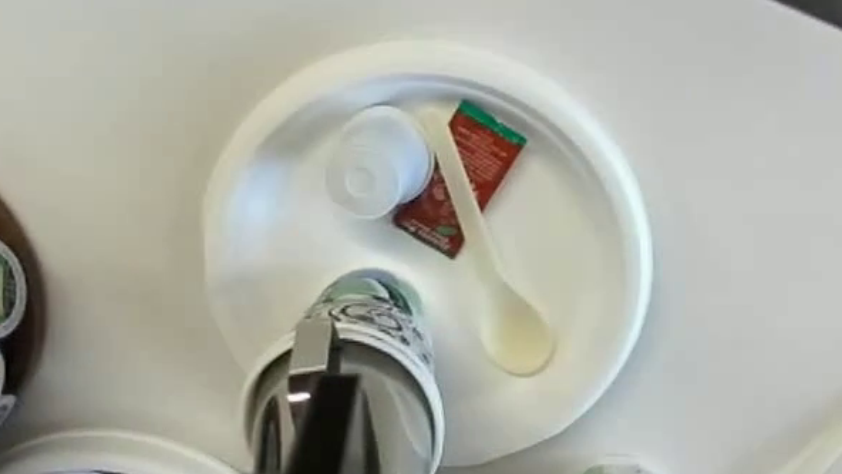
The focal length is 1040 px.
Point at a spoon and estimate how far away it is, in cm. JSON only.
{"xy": [514, 326], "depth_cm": 54.1}
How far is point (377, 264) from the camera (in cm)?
53.9
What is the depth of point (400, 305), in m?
0.494
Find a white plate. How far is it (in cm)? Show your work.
Position in the image: (565, 212)
Opposite edges: (229, 142), (634, 339)
Apparent size = sqrt((634 - 229)^2 + (339 - 142)^2) = 450 px
Real size: about 22.4 cm
Distance = focal length * real size / apparent size = 1040 * 22.4 / 450 = 51.8 cm
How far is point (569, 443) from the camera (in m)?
0.577
